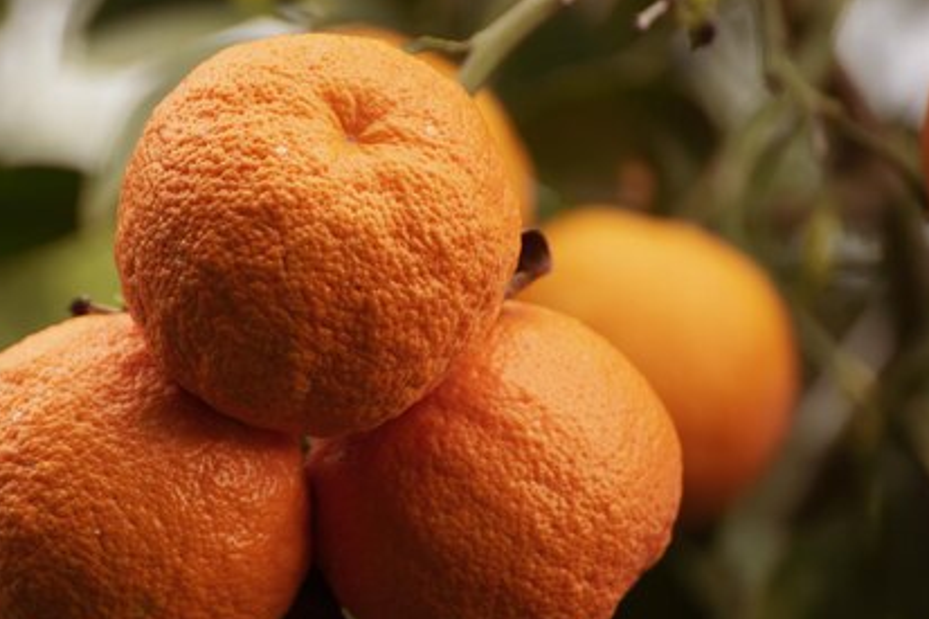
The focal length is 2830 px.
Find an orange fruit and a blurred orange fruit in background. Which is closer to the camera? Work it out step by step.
Orange fruit: pixel (313, 232), depth ≈ 46.3 cm
Blurred orange fruit in background: pixel (684, 336), depth ≈ 59.1 cm
Compare the depths: 46.3 < 59.1
Closer to the camera: orange fruit
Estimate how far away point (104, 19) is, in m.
0.742
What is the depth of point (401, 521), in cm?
48.6
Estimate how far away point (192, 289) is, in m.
0.467
